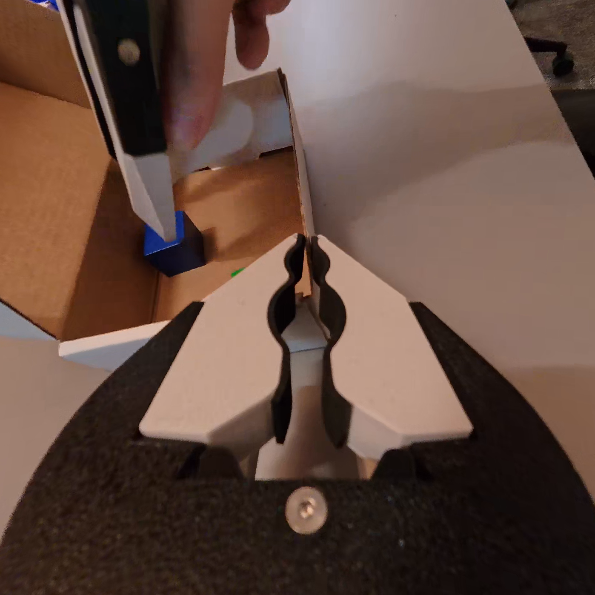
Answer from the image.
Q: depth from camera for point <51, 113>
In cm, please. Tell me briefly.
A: The camera sees point <51, 113> at a depth of 18.7 cm.
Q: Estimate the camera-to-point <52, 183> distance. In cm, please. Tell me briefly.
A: From the viewpoint of this photo, point <52, 183> is 17.2 cm away.
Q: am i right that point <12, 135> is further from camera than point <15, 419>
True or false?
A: False.
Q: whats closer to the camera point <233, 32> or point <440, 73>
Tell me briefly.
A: Depth-wise, of point <233, 32> and point <440, 73>, the nearer is point <440, 73>.
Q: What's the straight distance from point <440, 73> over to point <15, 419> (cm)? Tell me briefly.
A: The distance from point <440, 73> to point <15, 419> is 35.1 cm.
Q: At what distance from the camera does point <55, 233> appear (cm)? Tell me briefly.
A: Looking through the camera, point <55, 233> is about 16.3 cm away.
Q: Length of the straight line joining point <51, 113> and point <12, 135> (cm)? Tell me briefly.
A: Between point <51, 113> and point <12, 135>, the distance is 2.6 cm.
